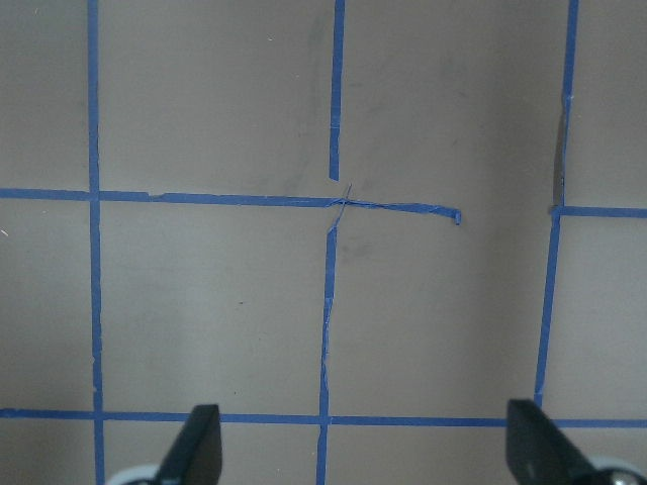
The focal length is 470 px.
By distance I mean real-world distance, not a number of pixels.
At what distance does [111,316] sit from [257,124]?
0.253m

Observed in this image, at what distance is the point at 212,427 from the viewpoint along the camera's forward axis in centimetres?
13.5

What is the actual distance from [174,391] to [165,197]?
0.209 meters

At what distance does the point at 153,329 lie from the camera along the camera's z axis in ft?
1.636

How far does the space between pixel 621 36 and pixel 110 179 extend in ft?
1.774

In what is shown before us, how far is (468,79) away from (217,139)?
0.861 ft

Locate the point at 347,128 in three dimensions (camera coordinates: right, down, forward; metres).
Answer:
(0.023, -0.118, 0.479)

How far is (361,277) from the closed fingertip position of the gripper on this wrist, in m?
0.340

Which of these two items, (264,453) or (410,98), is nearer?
(410,98)

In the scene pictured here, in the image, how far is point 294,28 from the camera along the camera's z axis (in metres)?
0.466

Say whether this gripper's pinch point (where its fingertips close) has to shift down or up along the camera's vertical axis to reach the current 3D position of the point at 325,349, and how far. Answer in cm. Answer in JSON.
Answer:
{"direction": "down", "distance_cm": 5.6}

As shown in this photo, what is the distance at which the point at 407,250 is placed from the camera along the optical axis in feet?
1.628

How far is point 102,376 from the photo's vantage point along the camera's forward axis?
50.3 centimetres

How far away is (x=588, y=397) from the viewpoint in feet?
1.712

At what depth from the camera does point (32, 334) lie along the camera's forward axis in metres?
0.495

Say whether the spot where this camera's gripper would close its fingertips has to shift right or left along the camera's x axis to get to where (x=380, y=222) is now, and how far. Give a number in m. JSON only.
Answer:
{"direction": "right", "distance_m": 0.047}

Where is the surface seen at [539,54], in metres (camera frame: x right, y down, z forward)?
(0.218, -0.193, 0.475)

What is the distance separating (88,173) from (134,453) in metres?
0.307

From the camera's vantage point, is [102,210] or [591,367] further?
[591,367]

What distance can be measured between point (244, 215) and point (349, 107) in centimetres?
15.4

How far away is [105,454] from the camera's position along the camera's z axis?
51.4cm

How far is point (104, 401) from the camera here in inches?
19.93

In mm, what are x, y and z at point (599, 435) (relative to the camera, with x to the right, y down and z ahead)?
(312, 217, 528)

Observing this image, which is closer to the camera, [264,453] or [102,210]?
[102,210]

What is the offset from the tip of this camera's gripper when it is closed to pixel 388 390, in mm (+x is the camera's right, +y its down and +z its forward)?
(58, 103, 354)
